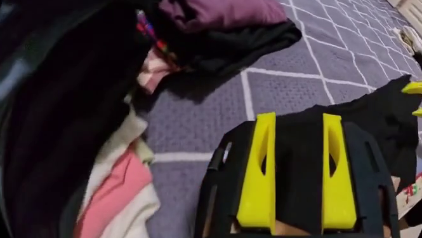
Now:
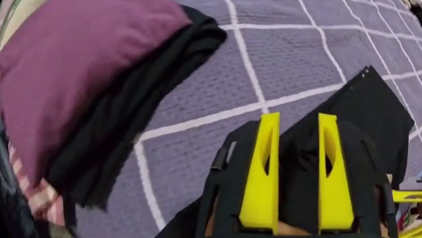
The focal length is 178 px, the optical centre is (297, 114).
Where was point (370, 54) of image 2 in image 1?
[382, 76]
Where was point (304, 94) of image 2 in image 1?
[344, 82]
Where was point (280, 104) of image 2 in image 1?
[331, 82]
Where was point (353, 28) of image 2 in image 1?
[371, 57]
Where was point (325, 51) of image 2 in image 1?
[354, 65]
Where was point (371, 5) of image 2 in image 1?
[383, 47]
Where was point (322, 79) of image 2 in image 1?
[353, 79]
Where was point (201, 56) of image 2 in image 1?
[288, 42]
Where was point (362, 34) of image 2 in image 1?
[376, 63]
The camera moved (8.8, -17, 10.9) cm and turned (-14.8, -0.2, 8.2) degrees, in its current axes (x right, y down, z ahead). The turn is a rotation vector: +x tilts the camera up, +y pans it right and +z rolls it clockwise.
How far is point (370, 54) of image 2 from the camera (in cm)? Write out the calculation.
Same point in image 1: (382, 76)
Lens distortion: too large to triangulate
Estimated depth ~ 41.8 cm
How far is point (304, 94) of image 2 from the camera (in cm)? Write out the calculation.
Same point in image 1: (344, 82)
Lens distortion: small
Without the rotation = (344, 82) rotated by (14.8, 0.2, -8.2) degrees = (340, 24)
Shift in y = 24 - 94 = -70 px
Pixels from centre = 24 - 114 = -90 px
Depth = (focal length * move down - pixels from centre * move ahead) / shift = (178 * (-17) - (-90) * 10.9) / (-70) = (-3026 - (-981)) / (-70) = -2045 / (-70) = 29.2 cm
